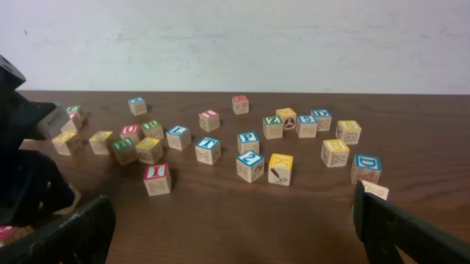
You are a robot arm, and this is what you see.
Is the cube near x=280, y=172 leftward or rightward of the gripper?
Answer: Right.
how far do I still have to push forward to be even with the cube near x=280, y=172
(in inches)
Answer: Roughly 7.9 inches.
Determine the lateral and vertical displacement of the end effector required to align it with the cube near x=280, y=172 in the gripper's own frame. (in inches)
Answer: 2.5 inches right, 4.5 inches down.
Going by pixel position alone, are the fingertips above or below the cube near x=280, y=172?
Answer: Below.
